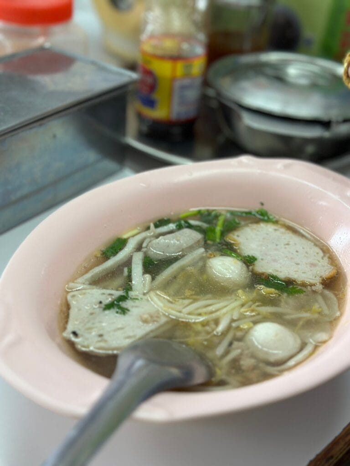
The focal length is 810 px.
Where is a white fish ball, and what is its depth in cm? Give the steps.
Pixel: (272, 342)
Edge pixels: (245, 336), (300, 348)
Apparent size = √((300 - 245)² + (348 - 336)²) = 56 px
Actual size ≈ 3.0 cm
Distance = focal length × actual size / apparent size = 810 × 3.0 / 56 = 43.4 cm
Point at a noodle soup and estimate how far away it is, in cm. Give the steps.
Pixel: (209, 294)
Edge pixels: (64, 299), (342, 290)
Apparent size = √((342 - 64)² + (299 - 290)²) = 278 px
Actual size ≈ 15.8 cm
Distance = focal length × actual size / apparent size = 810 × 15.8 / 278 = 46.0 cm
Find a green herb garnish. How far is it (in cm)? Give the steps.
Pixel: (280, 285)
Edge pixels: (258, 278), (303, 293)
Apparent size = √((303 - 258)² + (293 - 278)²) = 47 px
Actual size ≈ 2.8 cm
Distance = focal length × actual size / apparent size = 810 × 2.8 / 47 = 48.3 cm
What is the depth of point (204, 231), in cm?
51.1
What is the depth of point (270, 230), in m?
0.51
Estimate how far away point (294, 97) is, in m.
0.65
